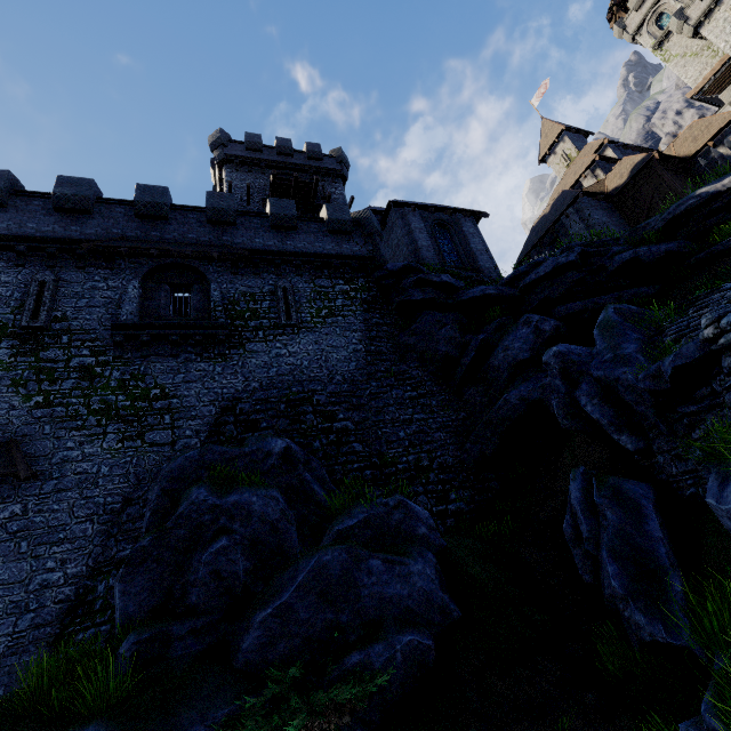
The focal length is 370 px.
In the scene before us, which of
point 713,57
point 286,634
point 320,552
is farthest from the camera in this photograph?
point 713,57

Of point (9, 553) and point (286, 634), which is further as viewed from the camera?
point (9, 553)

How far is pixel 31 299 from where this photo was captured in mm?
13805

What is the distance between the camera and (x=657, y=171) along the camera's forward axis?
22281mm

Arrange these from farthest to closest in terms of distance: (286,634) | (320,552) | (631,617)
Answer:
1. (320,552)
2. (286,634)
3. (631,617)

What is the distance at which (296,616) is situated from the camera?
7.04 metres

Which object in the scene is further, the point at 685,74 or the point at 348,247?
the point at 685,74

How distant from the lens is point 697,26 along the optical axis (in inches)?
1524

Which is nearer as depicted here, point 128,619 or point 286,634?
point 286,634

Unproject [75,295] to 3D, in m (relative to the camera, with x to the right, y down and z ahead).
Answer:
(-11.51, -2.79, 14.52)

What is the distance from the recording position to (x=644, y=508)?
714 cm

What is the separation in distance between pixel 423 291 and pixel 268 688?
15.7 metres

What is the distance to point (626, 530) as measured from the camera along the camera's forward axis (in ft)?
22.9

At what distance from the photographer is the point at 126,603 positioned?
8.14 metres

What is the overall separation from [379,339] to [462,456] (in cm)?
643

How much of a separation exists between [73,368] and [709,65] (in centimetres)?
6433

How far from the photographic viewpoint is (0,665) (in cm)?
912

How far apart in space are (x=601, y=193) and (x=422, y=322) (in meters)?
16.9

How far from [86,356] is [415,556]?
43.9 feet

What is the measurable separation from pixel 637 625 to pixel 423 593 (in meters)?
3.68

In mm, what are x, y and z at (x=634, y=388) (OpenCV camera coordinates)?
(6100, 531, 8289)

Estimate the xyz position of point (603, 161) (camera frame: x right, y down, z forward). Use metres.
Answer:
(19.32, -16.54, 29.66)

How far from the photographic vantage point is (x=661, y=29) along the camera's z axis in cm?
4459
